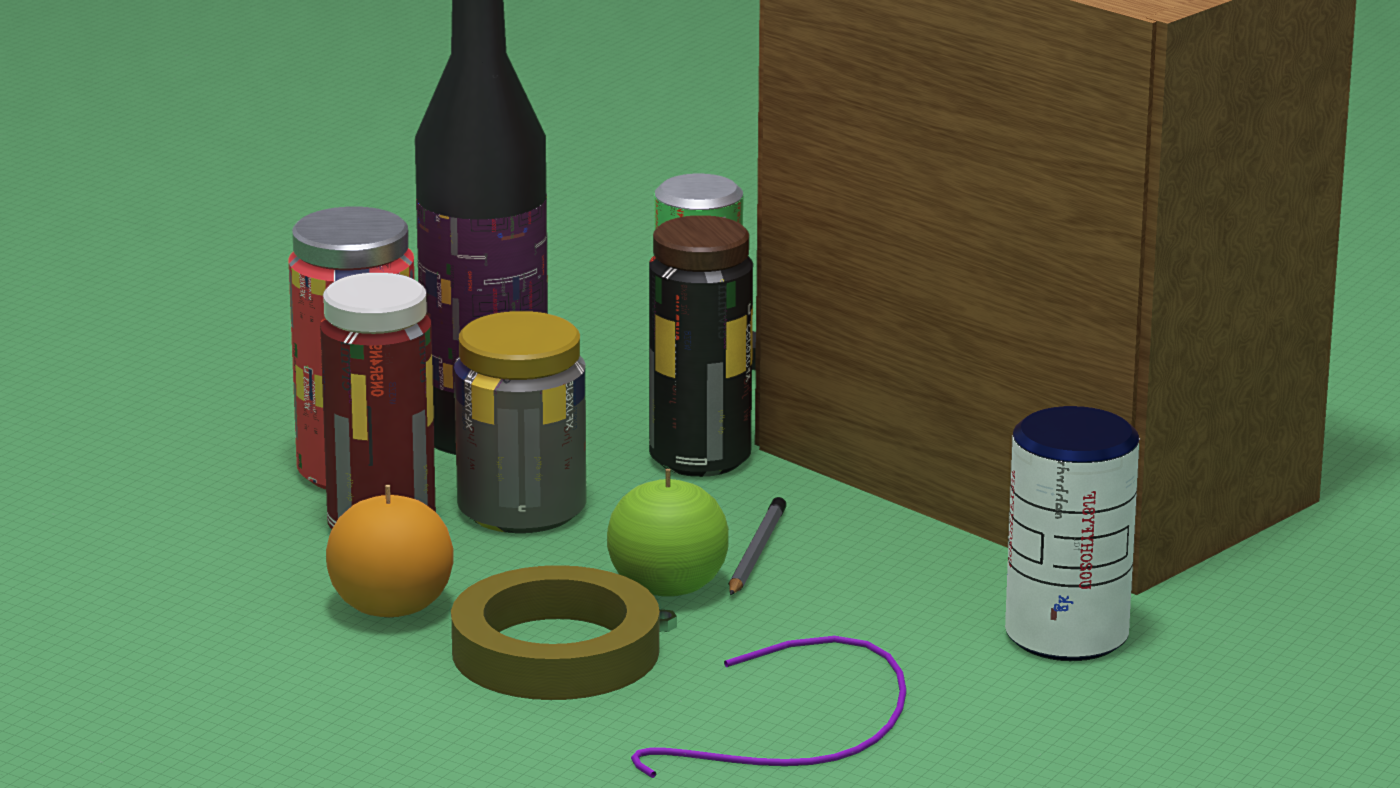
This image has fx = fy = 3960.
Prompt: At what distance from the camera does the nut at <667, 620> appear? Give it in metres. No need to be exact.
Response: 2.1

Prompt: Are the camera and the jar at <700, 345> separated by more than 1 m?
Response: yes

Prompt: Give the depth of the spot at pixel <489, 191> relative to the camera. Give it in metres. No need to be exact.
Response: 2.3

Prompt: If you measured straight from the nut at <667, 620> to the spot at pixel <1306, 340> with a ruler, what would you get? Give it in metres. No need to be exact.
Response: 0.4

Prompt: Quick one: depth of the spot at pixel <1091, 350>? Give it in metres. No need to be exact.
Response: 2.1

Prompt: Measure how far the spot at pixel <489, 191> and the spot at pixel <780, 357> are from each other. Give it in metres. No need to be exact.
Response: 0.2

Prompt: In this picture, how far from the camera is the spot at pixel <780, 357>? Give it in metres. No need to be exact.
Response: 2.3

